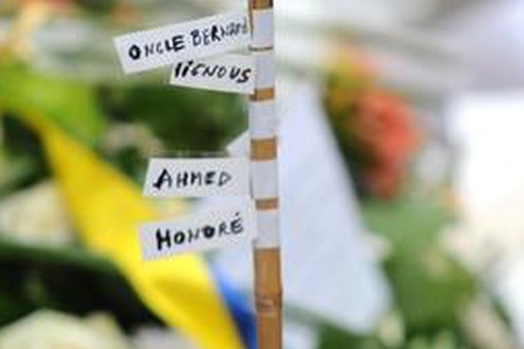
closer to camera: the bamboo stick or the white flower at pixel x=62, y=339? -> the bamboo stick
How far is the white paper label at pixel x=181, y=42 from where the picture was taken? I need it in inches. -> about 39.9 inches
